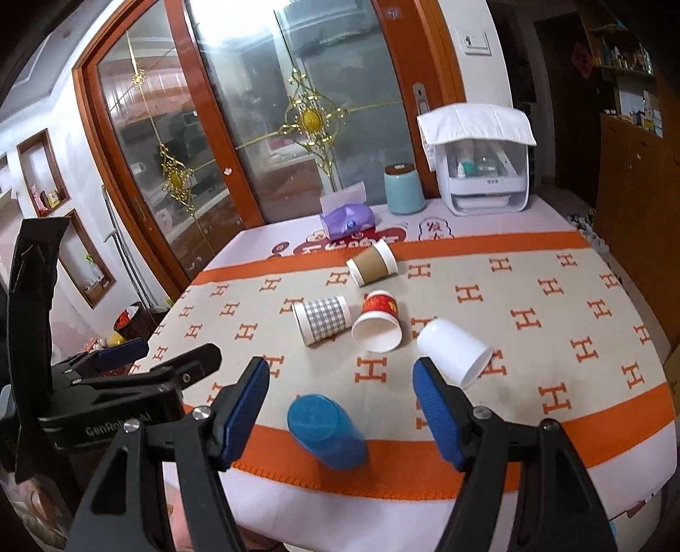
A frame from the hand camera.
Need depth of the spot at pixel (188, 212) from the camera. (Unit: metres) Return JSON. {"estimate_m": 1.044}
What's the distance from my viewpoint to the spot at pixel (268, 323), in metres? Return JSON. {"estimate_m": 0.501}
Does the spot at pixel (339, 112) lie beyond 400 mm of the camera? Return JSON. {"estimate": true}
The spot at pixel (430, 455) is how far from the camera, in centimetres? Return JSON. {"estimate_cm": 24.5}
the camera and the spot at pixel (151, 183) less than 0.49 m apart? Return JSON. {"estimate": false}
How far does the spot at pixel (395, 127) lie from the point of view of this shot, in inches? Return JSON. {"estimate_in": 26.7}
